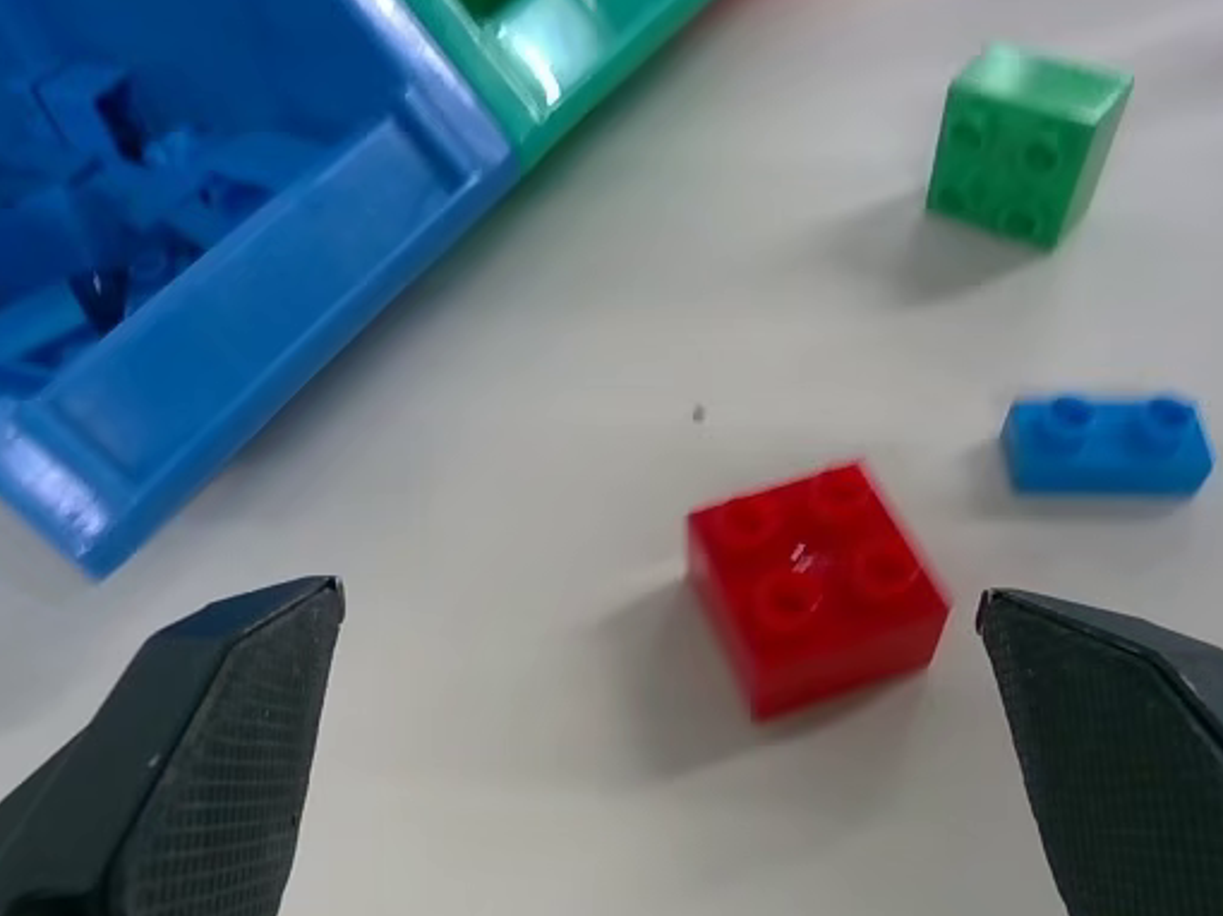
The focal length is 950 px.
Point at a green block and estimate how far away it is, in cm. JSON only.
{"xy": [1032, 121], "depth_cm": 19.6}
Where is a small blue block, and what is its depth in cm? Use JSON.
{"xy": [1068, 444], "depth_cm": 16.6}
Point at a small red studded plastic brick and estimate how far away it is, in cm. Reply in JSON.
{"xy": [823, 603], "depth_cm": 14.6}
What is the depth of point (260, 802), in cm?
7.8
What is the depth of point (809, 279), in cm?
21.3
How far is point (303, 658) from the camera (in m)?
0.09
